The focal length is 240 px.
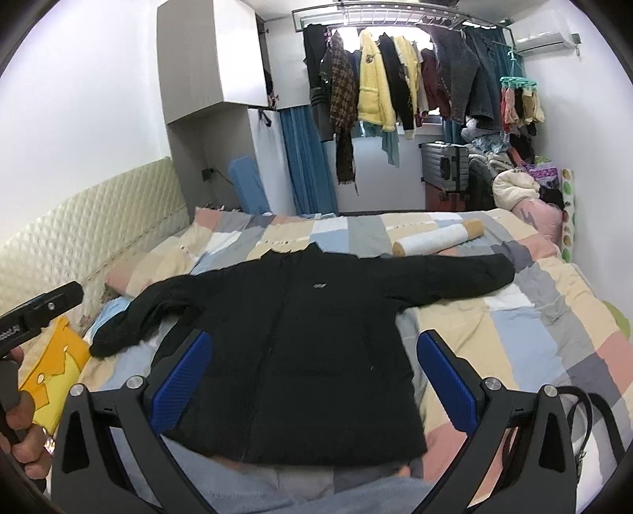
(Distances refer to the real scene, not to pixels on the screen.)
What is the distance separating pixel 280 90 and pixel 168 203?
1557 millimetres

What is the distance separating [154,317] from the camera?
60.5 cm

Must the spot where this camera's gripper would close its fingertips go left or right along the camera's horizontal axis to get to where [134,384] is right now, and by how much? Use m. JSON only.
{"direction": "left", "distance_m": 0.063}

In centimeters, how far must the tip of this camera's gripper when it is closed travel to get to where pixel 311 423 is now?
28.8

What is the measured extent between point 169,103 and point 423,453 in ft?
6.31

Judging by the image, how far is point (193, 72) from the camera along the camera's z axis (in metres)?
1.01

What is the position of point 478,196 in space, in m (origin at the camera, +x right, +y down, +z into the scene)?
(1.400, -0.550, 1.670)

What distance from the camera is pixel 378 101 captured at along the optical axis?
1.19m

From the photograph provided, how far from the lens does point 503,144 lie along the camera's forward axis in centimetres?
139.1

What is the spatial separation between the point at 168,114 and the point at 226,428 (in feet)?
5.57

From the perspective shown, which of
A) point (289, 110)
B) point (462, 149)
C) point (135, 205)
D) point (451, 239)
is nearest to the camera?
point (451, 239)

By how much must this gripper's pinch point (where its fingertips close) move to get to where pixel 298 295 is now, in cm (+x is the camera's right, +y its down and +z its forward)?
(-4.1, 5.6, 52.9)

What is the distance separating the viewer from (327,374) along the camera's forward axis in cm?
41.0

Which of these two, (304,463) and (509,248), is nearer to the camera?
(304,463)

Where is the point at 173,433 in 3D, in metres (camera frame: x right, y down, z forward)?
(-0.253, 0.313, 0.302)

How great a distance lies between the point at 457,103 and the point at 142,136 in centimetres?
206.7

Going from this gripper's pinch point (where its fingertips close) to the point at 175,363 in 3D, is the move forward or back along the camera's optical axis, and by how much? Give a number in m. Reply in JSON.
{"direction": "back", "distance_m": 0.053}

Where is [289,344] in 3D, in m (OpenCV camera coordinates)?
(-0.051, 0.174, 0.488)

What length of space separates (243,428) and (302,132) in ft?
7.92

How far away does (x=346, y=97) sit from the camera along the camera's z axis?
1.18 metres

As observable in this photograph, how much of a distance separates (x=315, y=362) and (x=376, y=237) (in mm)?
648

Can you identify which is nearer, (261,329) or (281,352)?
(281,352)

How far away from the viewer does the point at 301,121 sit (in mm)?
2117

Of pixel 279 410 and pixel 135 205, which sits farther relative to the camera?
pixel 135 205

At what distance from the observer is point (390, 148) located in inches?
68.96

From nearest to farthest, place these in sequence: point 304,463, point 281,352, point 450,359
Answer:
point 450,359 → point 304,463 → point 281,352

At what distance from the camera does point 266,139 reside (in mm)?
1778
